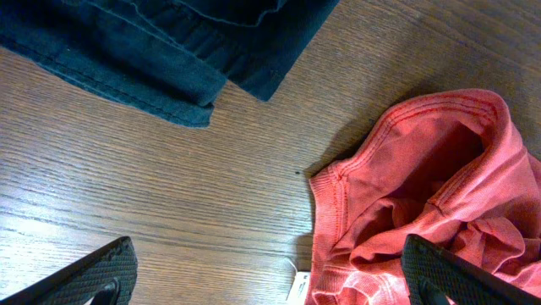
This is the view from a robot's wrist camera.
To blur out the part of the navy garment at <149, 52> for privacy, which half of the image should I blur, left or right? Left.
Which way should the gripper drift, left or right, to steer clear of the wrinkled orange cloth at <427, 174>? Left.
